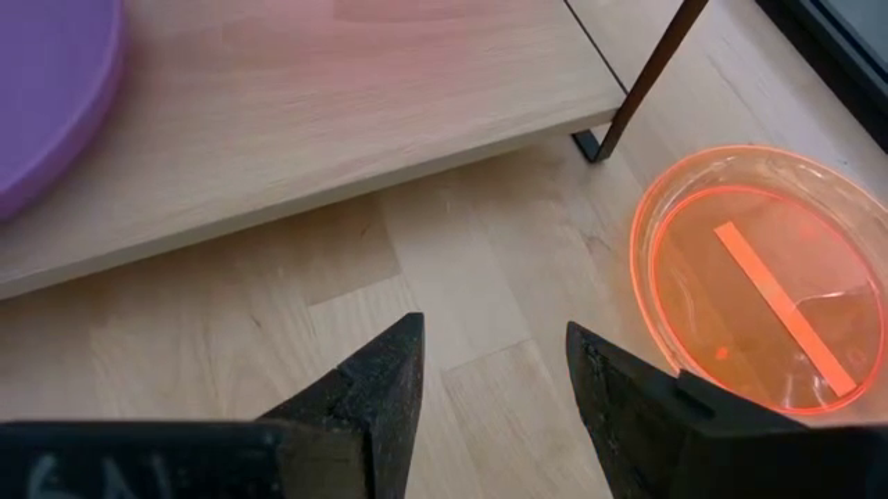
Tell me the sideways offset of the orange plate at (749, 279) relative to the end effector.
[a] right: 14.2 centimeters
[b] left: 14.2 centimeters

a

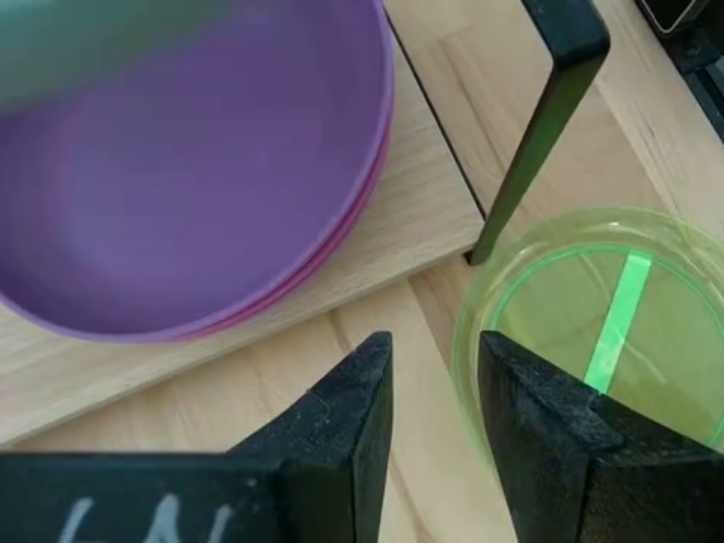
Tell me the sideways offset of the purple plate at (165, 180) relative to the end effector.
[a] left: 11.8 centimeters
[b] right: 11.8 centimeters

a

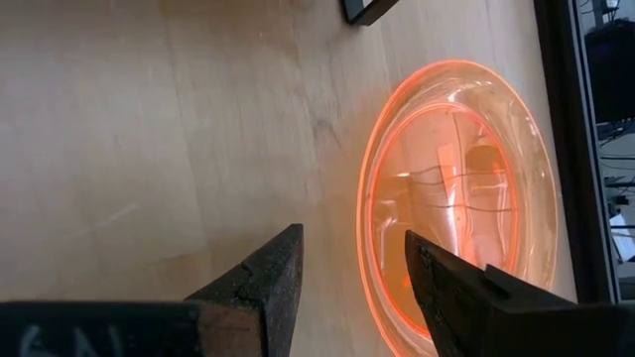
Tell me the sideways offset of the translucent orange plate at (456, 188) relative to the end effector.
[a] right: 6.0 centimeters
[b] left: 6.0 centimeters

a

